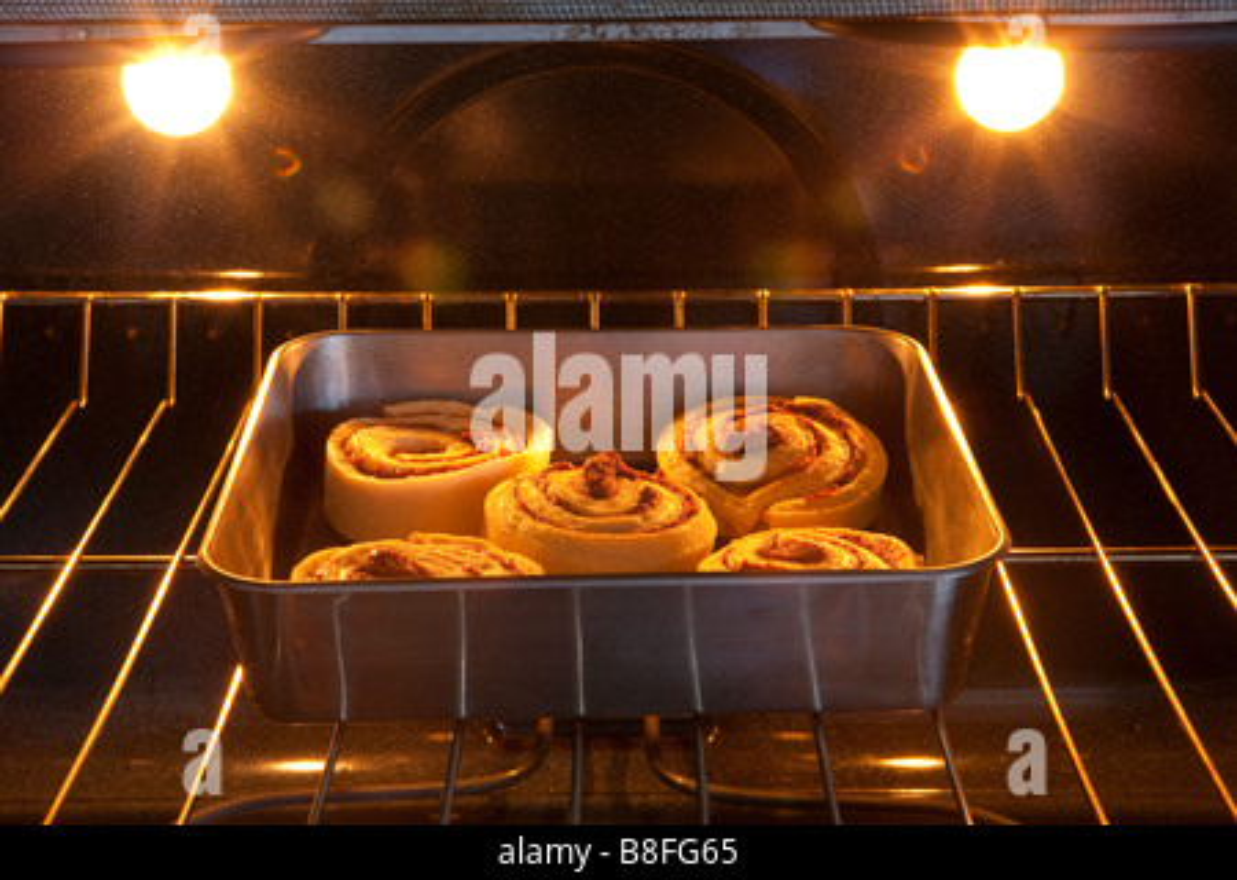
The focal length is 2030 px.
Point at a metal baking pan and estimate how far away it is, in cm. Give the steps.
Location: (606, 609)
Endpoints: (199, 554), (1007, 548)
Span in the image = sqrt((1007 - 199)**2 + (554 - 548)**2) = 808 px
Real span ~ 23.4 cm
Distance = focal length * real span / span in the image = 2030 * 23.4 / 808 = 58.8 cm
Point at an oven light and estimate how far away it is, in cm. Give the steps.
Location: (180, 83)
Endpoints: (141, 122), (218, 45)
Span in the image = sqrt((218 - 141)**2 + (122 - 45)**2) = 109 px
Real span ~ 4.0 cm
Distance = focal length * real span / span in the image = 2030 * 4.0 / 109 = 74.5 cm
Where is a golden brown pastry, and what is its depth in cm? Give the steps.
Location: (413, 559)
Endpoints: (292, 570), (534, 562)
Span in the image = sqrt((534 - 292)**2 + (570 - 562)**2) = 242 px
Real span ~ 7.8 cm
Distance = focal length * real span / span in the image = 2030 * 7.8 / 242 = 65.4 cm
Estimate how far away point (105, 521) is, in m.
0.862
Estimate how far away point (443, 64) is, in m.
0.797
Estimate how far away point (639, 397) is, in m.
0.764
